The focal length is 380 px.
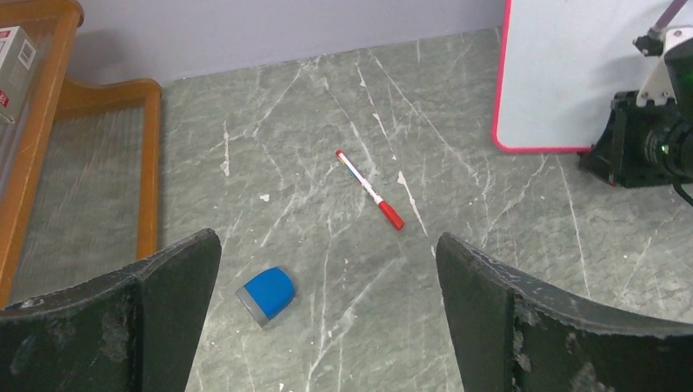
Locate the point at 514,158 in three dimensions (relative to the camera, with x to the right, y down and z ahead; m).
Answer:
(0.228, -0.051, 0.511)

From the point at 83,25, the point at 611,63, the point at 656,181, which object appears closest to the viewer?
the point at 656,181

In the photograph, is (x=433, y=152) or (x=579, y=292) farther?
(x=433, y=152)

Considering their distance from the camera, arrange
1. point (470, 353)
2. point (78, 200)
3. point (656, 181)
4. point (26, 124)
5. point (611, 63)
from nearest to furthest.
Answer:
point (470, 353) < point (26, 124) < point (656, 181) < point (611, 63) < point (78, 200)

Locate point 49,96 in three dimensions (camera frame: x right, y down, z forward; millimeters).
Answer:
(-293, -97, 360)

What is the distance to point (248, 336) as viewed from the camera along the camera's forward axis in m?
0.384

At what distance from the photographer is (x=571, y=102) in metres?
0.460

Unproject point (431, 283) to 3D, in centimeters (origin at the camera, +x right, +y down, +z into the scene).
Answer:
(9.4, 9.7, 41.5)

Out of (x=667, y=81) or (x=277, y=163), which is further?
(x=277, y=163)

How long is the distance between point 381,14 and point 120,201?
48.3cm

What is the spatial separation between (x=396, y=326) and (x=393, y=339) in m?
0.014

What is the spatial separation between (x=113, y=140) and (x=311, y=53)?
0.339 meters

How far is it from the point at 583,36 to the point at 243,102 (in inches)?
18.08

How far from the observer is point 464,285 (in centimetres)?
11.3

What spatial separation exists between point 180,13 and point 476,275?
1.943 feet

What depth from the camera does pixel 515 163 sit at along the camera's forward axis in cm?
50.6

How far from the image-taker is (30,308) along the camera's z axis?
0.072 m

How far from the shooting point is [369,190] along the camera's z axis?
47.6cm

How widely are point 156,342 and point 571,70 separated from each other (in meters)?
0.506

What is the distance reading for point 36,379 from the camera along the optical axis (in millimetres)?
60

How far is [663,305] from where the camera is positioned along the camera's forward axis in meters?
0.399

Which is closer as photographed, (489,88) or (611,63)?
(611,63)

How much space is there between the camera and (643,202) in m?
0.470
